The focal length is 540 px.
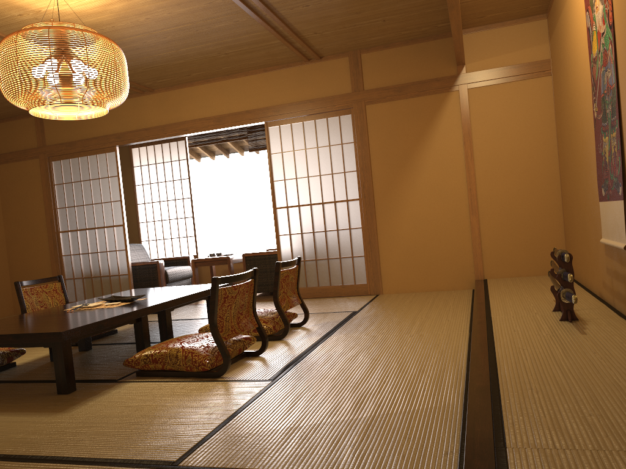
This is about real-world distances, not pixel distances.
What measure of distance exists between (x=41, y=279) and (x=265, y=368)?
9.16 feet

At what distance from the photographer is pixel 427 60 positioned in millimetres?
5303

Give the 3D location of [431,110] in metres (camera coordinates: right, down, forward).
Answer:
(1.17, -1.33, 5.32)

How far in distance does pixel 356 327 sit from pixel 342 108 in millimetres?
2568

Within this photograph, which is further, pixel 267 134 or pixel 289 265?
pixel 267 134

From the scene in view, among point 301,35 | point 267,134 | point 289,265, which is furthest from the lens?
point 267,134

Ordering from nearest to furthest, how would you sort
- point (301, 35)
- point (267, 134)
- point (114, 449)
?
point (114, 449)
point (301, 35)
point (267, 134)

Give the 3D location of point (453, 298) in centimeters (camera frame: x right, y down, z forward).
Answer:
(126, 48, 483)

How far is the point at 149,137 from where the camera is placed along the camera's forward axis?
20.5ft

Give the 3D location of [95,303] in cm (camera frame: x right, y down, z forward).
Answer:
(-160, 43, 398)

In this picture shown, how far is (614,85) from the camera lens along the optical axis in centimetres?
284

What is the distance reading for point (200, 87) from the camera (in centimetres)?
604

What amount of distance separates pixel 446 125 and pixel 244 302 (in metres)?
3.11

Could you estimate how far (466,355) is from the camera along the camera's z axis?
113 inches

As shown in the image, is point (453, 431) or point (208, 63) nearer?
point (453, 431)

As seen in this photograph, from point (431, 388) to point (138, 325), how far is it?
6.68 ft

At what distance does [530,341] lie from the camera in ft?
8.83

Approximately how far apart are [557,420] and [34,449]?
1.92m

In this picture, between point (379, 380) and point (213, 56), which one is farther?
point (213, 56)

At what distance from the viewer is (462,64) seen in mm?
5180

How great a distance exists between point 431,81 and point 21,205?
521 cm

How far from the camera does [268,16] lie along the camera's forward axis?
14.4ft

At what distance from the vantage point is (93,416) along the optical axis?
8.07ft
